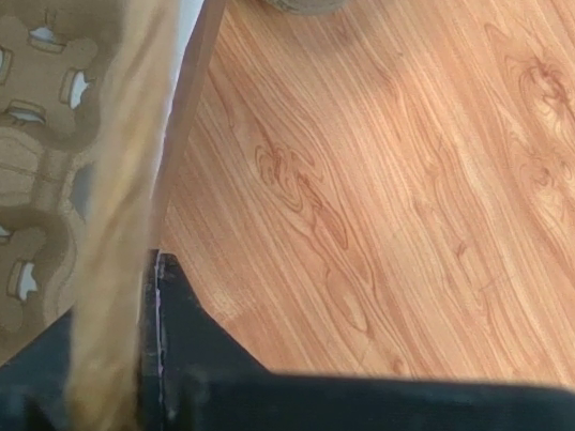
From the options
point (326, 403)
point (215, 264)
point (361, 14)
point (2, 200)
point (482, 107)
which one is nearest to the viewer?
point (326, 403)

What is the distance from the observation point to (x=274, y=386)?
35mm

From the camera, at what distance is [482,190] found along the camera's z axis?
47.4 cm

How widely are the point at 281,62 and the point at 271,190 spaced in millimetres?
78

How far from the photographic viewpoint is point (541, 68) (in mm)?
490

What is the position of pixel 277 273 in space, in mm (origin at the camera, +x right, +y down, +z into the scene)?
(-8, 34, 423)

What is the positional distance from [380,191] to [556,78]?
0.147 metres

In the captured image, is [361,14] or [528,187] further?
[528,187]

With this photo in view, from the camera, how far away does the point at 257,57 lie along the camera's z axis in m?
0.417

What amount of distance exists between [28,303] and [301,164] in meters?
0.187

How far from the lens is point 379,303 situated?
448 mm

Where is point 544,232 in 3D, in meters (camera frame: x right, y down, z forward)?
(0.161, 0.010, 0.492)

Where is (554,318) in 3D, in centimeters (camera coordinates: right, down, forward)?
(16.7, 6.6, 49.4)

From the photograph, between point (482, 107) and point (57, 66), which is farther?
point (482, 107)

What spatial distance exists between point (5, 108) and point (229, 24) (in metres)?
0.154

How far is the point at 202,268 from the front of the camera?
405mm

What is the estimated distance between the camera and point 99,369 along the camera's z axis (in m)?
0.081

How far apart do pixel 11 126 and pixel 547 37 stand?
357 millimetres

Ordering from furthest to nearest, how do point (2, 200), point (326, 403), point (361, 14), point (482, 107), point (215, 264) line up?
point (482, 107) → point (361, 14) → point (215, 264) → point (2, 200) → point (326, 403)

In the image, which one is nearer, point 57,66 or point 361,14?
point 57,66

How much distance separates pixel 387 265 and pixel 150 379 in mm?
377

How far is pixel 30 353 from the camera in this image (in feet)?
0.285

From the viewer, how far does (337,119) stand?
0.437m
